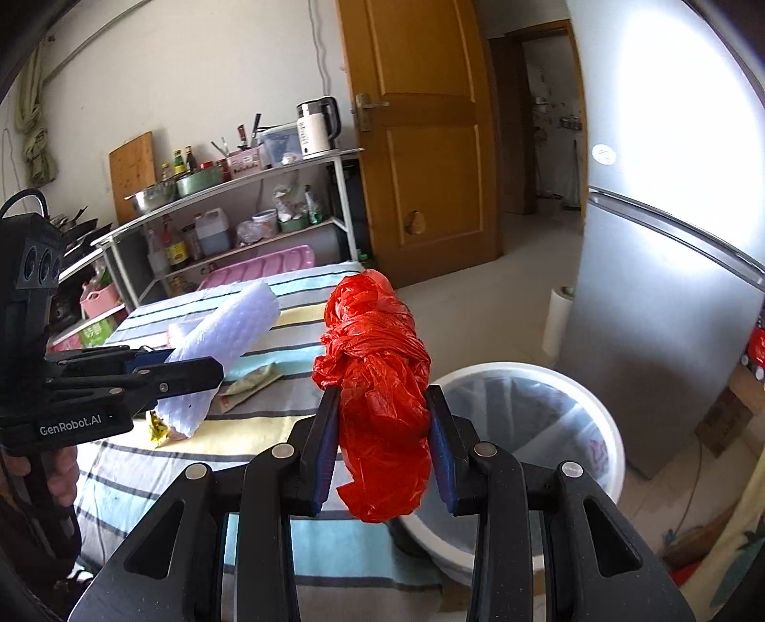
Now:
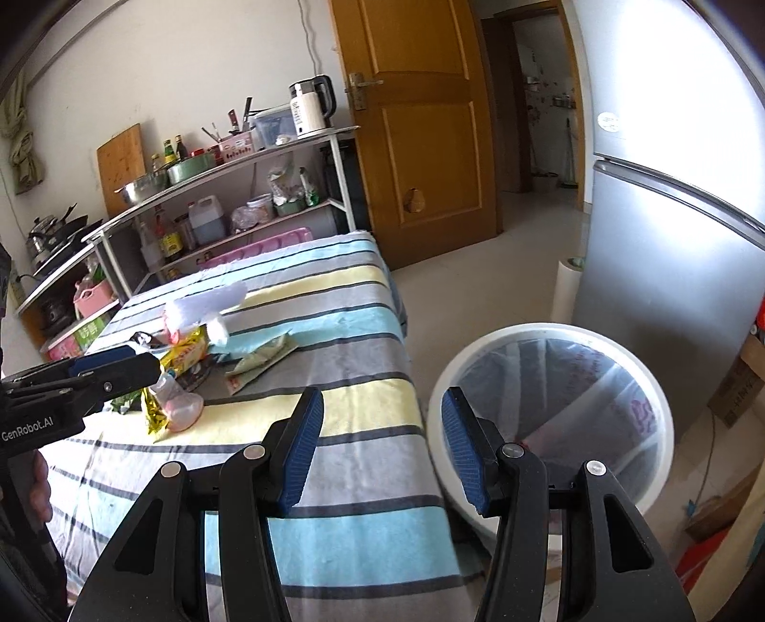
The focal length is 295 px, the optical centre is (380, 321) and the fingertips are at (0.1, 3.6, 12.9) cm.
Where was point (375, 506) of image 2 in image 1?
[326, 514]
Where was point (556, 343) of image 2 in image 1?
[521, 381]
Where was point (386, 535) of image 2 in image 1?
[333, 539]
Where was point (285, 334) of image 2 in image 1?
[272, 363]
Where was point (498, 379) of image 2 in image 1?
[466, 411]
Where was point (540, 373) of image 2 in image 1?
[506, 408]
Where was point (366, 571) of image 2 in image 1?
[315, 565]
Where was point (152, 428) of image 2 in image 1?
[154, 435]
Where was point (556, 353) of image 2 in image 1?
[521, 390]
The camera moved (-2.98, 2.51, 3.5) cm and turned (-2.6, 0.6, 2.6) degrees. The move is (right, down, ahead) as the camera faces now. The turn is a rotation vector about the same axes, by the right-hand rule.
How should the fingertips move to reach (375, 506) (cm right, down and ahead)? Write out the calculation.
In image 1: (326, 514)
Lens distortion: too large to triangulate
Depth ≈ 14.2 cm
Right of the camera ≈ -0.3 cm
Down from the camera ≈ 10.3 cm
Offset = (right, down, depth) − fingertips = (-0.3, 10.3, 14.2) − (0.1, 3.6, 12.9) = (-0.4, 6.7, 1.3) cm
Between the fingers? no
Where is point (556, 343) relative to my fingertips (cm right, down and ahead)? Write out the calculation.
In image 1: (521, 381)
Lens distortion: too large to triangulate
Depth ≈ 29.1 cm
Right of the camera ≈ 20.0 cm
Down from the camera ≈ 2.4 cm
Offset = (right, down, depth) − fingertips = (20.0, 2.4, 29.1) − (0.1, 3.6, 12.9) = (19.9, -1.2, 16.2) cm
Between the fingers? no
